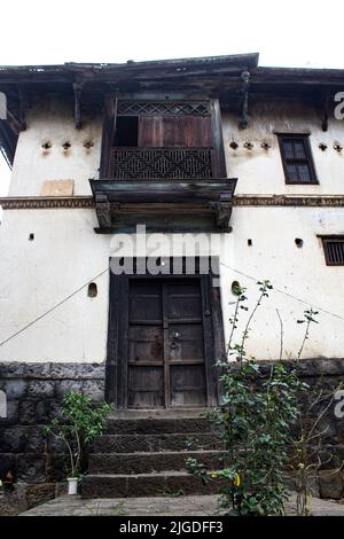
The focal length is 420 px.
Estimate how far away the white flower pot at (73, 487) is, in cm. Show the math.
Edge pixels: (72, 477), (72, 495)
True size ≈ 23.5 cm
Size in pixels = 495 - 477 = 18 px
Distance = focal length · true size / size in pixels = 420 · 23.5 / 18 = 548.3 cm
